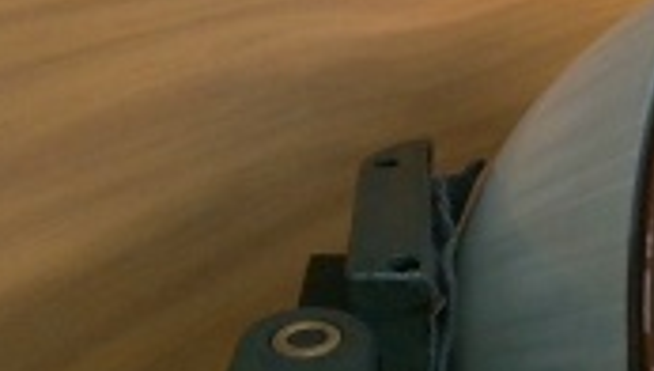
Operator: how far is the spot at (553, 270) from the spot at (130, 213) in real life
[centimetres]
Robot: About 6.8 cm
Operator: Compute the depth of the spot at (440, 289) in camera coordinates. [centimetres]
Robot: About 8.8 cm
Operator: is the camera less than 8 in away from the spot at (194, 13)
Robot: Yes
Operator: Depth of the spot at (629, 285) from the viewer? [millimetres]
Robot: About 71 mm
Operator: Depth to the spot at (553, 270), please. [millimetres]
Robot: About 80 mm
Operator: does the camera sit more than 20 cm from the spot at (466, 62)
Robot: No
